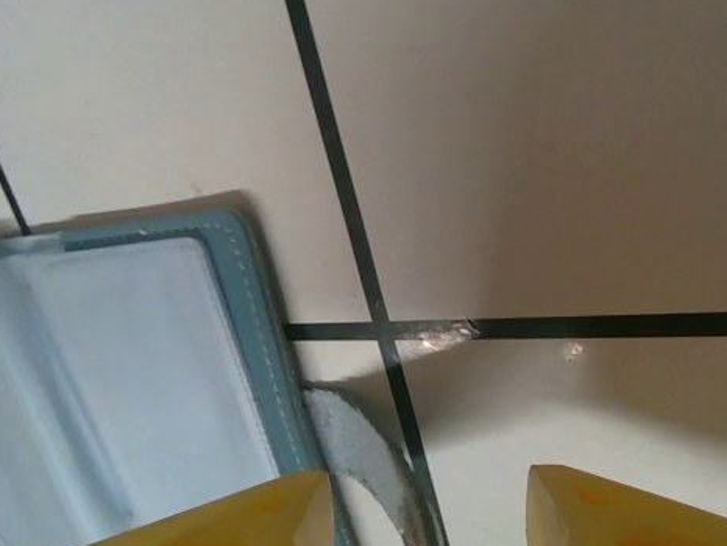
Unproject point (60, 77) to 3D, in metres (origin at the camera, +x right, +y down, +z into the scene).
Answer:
(-0.064, -0.042, 0.136)

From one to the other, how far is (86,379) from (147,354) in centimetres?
2.8

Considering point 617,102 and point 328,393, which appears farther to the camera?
point 328,393

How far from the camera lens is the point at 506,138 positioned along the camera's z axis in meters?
0.092

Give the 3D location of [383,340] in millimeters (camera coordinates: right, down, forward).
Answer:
(4, 13, 119)

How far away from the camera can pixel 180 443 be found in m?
0.155

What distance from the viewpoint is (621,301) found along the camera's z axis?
0.303ft

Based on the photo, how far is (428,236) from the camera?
0.346 ft

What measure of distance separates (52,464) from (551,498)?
16.5 cm

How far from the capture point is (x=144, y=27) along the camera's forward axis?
0.119 m

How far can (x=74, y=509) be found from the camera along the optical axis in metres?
0.196

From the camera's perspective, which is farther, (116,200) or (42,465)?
(42,465)

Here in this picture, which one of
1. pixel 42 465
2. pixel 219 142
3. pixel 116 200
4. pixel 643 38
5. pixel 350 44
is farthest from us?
pixel 42 465

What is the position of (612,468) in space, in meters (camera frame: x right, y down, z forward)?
(0.044, 0.034, 0.104)

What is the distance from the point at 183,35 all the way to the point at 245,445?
8.9cm

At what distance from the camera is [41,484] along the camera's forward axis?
200 millimetres

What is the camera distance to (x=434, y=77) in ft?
0.309

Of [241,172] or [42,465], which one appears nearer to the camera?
[241,172]

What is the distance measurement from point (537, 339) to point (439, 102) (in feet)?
0.139

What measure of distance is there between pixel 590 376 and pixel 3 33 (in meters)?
0.141

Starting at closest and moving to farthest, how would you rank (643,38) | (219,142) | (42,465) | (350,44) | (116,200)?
(643,38) → (350,44) → (219,142) → (116,200) → (42,465)

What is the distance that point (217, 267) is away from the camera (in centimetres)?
12.8

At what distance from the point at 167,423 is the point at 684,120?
0.131 metres
